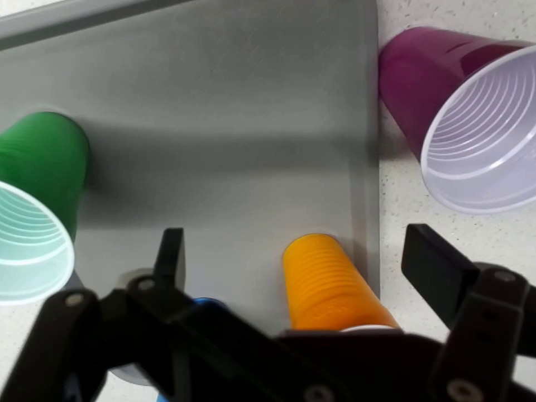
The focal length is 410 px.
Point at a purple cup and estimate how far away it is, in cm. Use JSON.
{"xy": [440, 85], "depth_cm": 20.2}
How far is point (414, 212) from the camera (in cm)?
37.5
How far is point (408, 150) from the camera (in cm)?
33.7
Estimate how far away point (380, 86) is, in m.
0.286
